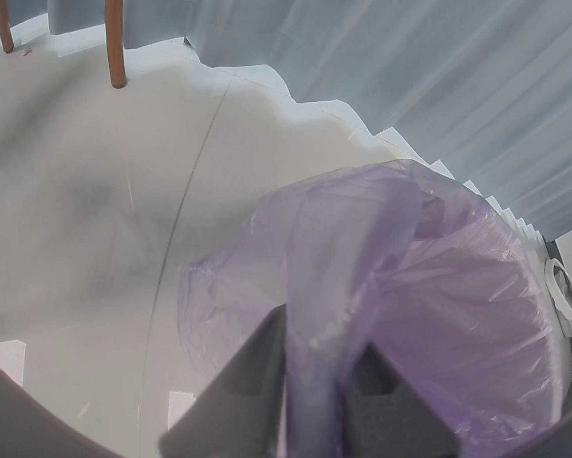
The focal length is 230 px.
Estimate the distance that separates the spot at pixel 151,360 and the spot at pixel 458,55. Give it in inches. 25.4 in
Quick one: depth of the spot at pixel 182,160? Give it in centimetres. 30.0 cm
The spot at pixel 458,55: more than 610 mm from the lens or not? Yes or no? No
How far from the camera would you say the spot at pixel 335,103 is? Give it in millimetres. 520 mm
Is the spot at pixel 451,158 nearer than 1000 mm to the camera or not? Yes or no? Yes
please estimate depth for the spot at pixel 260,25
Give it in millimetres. 325 mm
